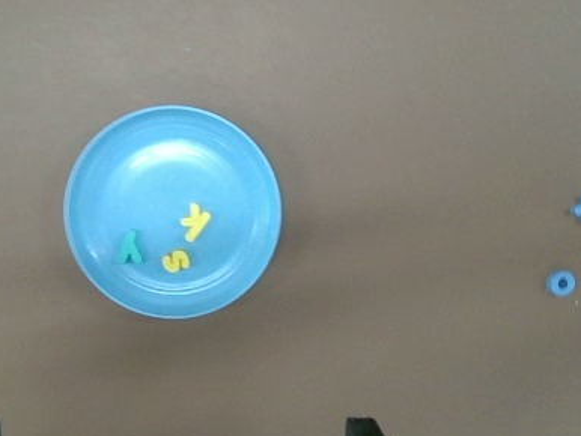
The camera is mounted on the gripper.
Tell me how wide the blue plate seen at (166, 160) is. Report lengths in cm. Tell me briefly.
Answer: Looks like 19.8 centimetres.
